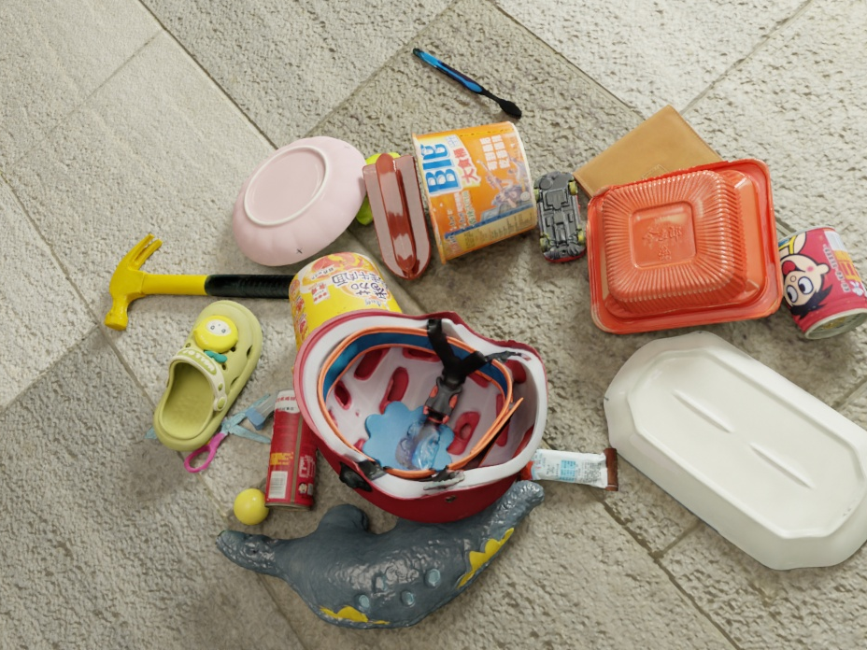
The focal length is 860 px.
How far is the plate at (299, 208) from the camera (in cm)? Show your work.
Edge pixels: (236, 200), (363, 200)
Actual size across the view ≈ 15.7 cm
Size in the image = 363 - 236 = 127 px
Distance from the camera = focal length · actual size / size in the image = 860 · 15.7 / 127 = 106.3 cm
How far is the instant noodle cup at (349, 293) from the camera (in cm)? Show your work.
Edge pixels: (295, 338), (397, 301)
Actual size across the view ≈ 12.1 cm
Size in the image = √((397 - 295)² + (338 - 301)²) = 109 px
Distance from the camera = focal length · actual size / size in the image = 860 · 12.1 / 109 = 95.5 cm
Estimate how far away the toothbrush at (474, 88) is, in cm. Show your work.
Edge pixels: (414, 48), (521, 115)
Actual size across the view ≈ 15.9 cm
Size in the image = √((521 - 414)² + (115 - 48)²) = 126 px
Distance from the camera = focal length · actual size / size in the image = 860 · 15.9 / 126 = 108.5 cm
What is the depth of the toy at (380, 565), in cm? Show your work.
Edge pixels: (216, 540), (544, 499)
Actual size across the view ≈ 33.8 cm
Size in the image = √((544 - 216)² + (540 - 499)²) = 331 px
Distance from the camera = focal length · actual size / size in the image = 860 · 33.8 / 331 = 87.8 cm
